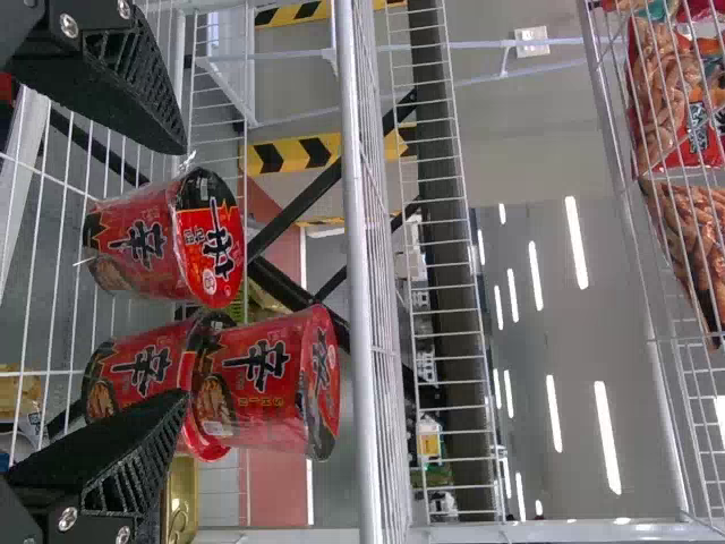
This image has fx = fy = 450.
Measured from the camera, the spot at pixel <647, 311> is 18.9in away.
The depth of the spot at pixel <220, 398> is 14.5in.
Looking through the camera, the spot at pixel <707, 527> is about 17.0in away.
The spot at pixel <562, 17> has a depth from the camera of 65.2in.
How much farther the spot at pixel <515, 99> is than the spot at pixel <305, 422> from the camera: 49.6in.
